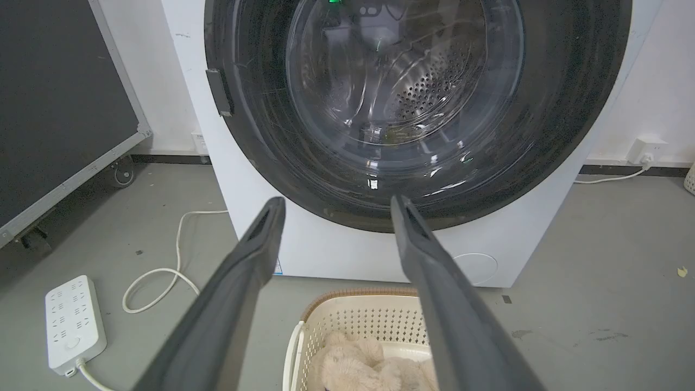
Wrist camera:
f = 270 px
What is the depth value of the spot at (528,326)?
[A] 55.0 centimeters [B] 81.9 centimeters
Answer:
[A] 55.0 centimeters
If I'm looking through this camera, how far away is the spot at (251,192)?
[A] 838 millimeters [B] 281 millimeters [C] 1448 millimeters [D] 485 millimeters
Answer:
[D] 485 millimeters
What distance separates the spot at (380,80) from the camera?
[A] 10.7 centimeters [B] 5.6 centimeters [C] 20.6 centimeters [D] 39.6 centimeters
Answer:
[D] 39.6 centimeters
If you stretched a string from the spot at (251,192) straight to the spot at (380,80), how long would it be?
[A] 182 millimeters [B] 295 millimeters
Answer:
[B] 295 millimeters
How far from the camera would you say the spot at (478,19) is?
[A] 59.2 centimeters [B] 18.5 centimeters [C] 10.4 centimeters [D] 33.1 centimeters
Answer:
[D] 33.1 centimeters
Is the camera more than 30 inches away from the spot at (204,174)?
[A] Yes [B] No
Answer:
[A] Yes
